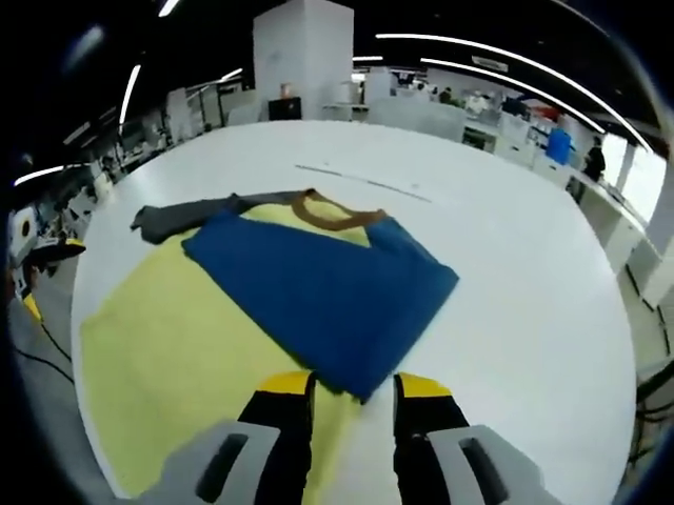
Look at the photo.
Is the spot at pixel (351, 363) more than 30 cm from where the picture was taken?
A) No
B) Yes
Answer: A
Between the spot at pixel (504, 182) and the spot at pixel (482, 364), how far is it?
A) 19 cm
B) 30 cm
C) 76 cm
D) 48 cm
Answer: D
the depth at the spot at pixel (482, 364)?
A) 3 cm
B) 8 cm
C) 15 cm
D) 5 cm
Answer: C
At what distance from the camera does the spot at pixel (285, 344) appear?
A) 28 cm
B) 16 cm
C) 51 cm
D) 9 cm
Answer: B
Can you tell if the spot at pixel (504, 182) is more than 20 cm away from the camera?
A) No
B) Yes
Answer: B
